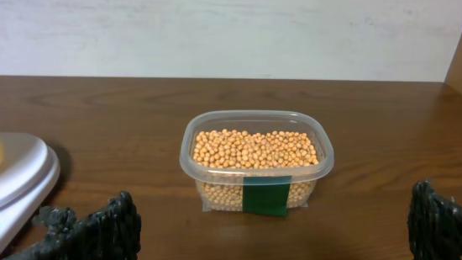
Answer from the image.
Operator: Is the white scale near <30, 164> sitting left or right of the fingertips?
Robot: My answer: left.
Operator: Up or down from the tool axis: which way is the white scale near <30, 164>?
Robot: You'd move down.
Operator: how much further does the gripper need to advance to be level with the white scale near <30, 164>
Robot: Looks like 17.0 cm.
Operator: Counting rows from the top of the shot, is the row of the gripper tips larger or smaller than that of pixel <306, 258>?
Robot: The row number is smaller for the gripper tips.
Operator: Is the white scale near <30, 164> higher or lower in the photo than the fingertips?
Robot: In the photo, the white scale near <30, 164> appears higher than the fingertips.
